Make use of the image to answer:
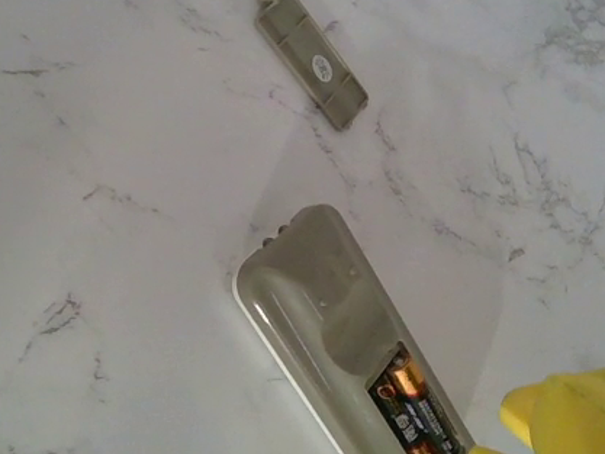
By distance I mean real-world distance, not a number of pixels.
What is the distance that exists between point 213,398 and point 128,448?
3.1 cm

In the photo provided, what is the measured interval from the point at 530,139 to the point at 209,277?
8.30 inches

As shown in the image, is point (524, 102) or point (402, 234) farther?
point (524, 102)

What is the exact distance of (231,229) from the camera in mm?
194

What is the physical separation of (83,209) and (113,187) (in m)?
0.01

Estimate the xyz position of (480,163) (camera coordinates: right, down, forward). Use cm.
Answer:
(8.7, -3.1, 28.8)

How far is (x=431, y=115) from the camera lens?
0.27 metres

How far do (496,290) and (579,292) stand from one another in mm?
76

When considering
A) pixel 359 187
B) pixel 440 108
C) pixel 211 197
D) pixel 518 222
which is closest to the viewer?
pixel 211 197

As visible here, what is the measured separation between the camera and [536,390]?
20.0cm

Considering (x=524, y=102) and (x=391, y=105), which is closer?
(x=391, y=105)

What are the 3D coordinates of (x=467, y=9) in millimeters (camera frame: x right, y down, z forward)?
(83, -111, 297)

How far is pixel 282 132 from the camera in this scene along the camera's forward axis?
8.39 inches

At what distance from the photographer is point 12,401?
14.5cm

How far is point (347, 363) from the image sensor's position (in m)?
0.19

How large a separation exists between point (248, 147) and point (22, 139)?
7.8 centimetres

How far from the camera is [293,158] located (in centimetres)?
21.5

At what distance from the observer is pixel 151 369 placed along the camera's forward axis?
171 mm

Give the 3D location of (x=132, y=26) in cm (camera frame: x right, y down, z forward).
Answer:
(-5.5, -6.5, 17.9)

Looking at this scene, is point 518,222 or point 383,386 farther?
point 518,222

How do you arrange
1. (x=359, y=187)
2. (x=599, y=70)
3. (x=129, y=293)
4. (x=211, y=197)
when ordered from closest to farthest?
(x=129, y=293) → (x=211, y=197) → (x=359, y=187) → (x=599, y=70)

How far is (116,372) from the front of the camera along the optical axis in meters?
0.16

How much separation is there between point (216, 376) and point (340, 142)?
10.4 centimetres
